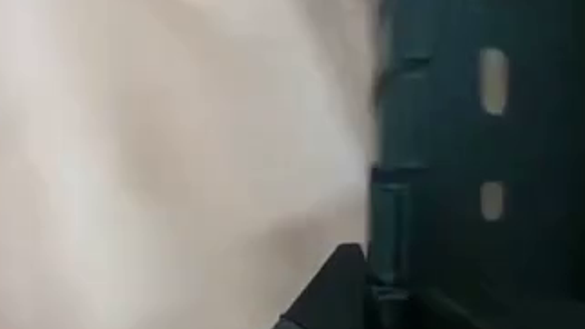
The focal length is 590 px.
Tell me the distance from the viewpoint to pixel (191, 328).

It's about 15.9 cm away.

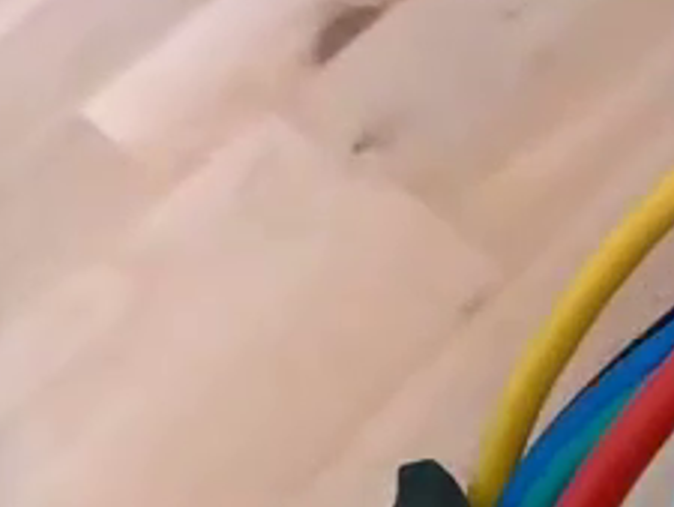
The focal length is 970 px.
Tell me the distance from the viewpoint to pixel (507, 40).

It's about 27.4 cm away.

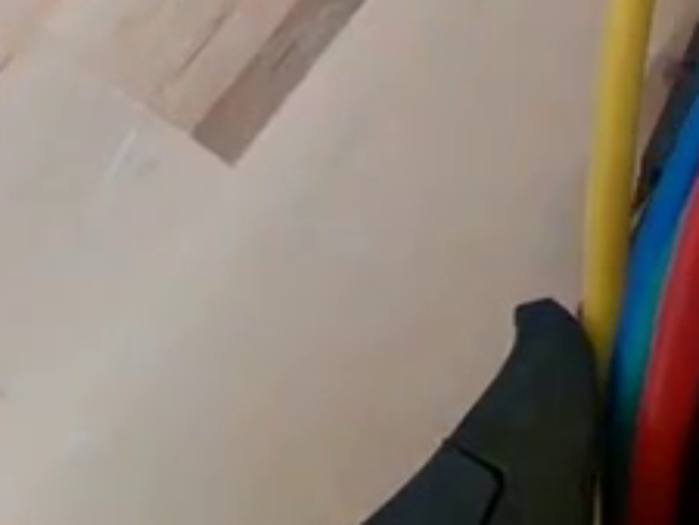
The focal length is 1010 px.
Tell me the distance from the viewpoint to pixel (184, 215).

It's about 16.9 cm away.

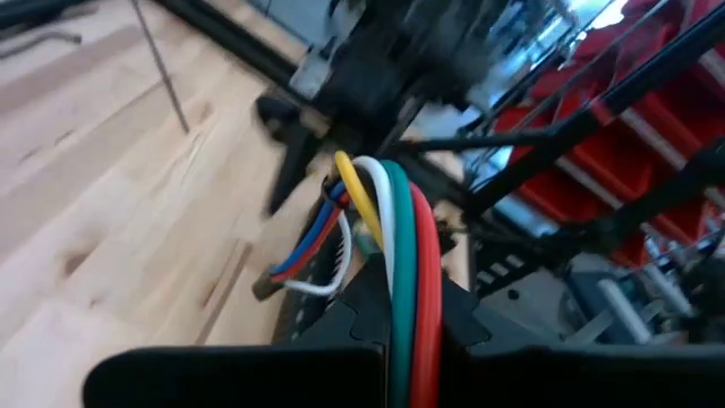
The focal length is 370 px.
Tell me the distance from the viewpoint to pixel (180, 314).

It's about 35.7 cm away.

